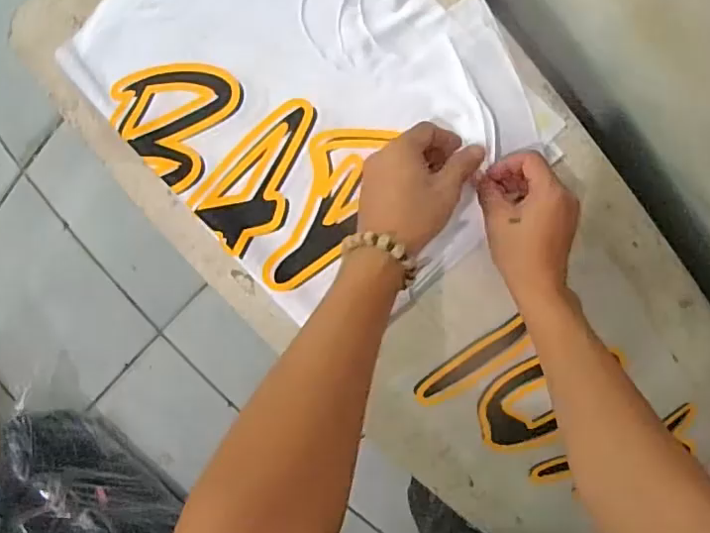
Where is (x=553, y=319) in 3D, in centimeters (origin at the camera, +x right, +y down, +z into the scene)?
(14.6, 4.0, 43.6)

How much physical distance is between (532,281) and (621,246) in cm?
17.2

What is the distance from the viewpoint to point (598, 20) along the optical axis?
0.457 meters

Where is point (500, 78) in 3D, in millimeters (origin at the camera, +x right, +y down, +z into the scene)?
(129, -173, 529)

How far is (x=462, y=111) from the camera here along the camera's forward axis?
0.524 metres

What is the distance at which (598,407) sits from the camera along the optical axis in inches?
15.54

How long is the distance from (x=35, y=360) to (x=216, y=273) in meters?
0.688

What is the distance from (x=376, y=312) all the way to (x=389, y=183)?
0.375 ft

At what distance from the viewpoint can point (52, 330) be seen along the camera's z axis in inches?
41.05

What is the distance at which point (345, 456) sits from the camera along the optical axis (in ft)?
1.173

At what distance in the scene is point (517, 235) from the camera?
0.466 m

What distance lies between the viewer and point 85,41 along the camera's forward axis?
1.747 feet

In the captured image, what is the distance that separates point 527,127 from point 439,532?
468 millimetres

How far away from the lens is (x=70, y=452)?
0.968m

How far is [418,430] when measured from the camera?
63.4 centimetres

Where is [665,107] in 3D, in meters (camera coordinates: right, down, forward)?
(0.260, -0.138, 0.456)
